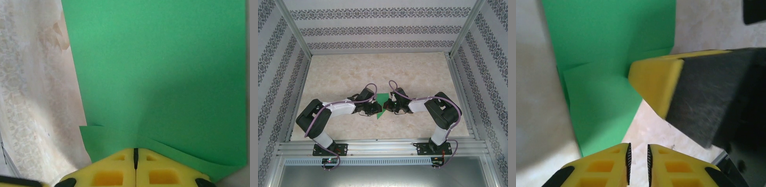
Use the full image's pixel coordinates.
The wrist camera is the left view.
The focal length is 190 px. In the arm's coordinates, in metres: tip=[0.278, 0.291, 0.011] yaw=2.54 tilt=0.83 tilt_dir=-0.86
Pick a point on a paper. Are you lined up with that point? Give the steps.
Paper: at (159, 58)
Where the gripper would land if it went straight down: (140, 155)
Offset right in the image ~ 0.010 m
Offset up in the image ~ 0.051 m
Image right, in the arm's axes = (cos(yaw), sin(yaw)) = (cos(2.54), sin(2.54)) = (-0.824, 0.566)
Image up, in the arm's axes = (-sin(yaw), cos(yaw)) = (-0.566, -0.824)
Move = offset right * image right + offset up * image up = 0.010 * (-0.824, 0.566) + 0.051 * (-0.566, -0.824) = (-0.037, -0.036) m
New position = tip + move = (0.278, 0.291) + (-0.037, -0.036) = (0.241, 0.255) m
Distance to move = sqrt((-0.037)**2 + (-0.036)**2) = 0.052 m
Lined up (within 0.02 m)? 0.052 >= 0.02, so no
